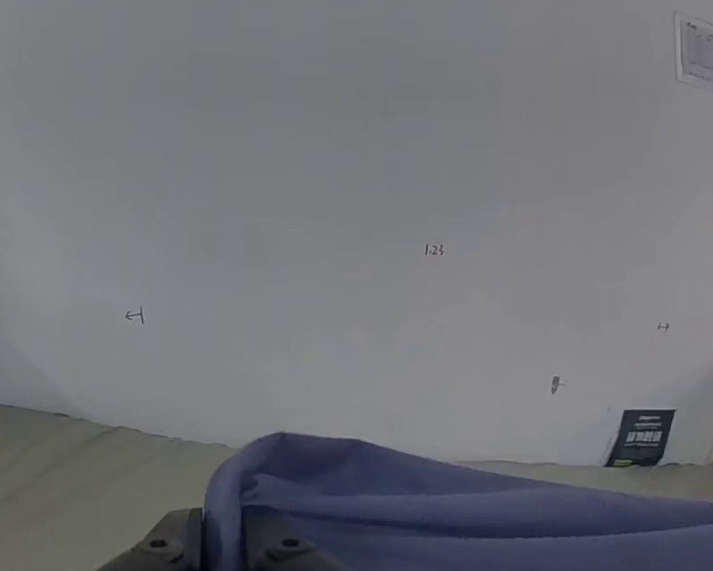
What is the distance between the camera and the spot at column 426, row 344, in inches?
43.5 inches or so.
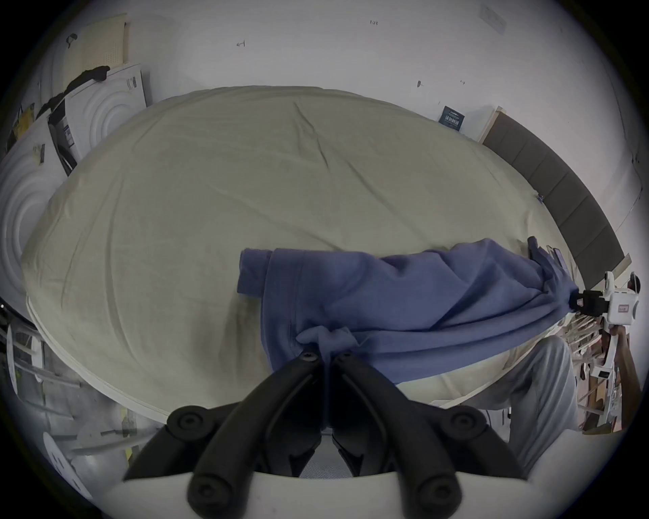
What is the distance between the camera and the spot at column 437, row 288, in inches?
5.3 inches or so.
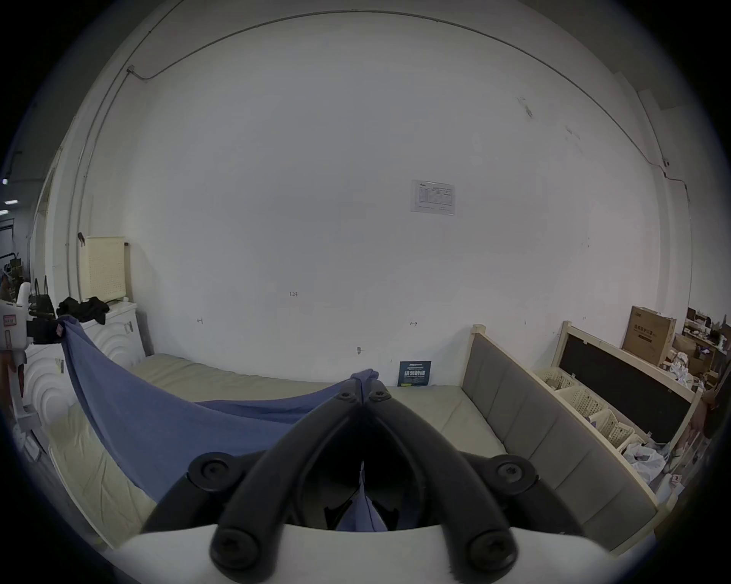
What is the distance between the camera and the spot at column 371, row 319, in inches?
42.5 inches or so.
